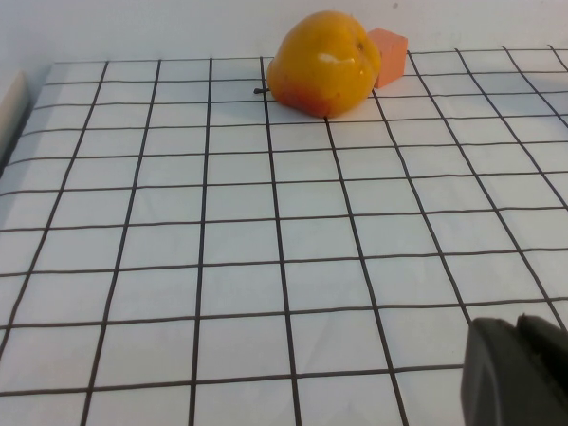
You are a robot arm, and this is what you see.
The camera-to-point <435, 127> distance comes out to 47.7 cm.
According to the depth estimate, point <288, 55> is 46.0 cm from the camera.
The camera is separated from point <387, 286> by 34.1 cm.
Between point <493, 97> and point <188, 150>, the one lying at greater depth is point <493, 97>.
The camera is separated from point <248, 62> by 56.8 cm.
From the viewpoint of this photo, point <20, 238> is 37.2 cm away.
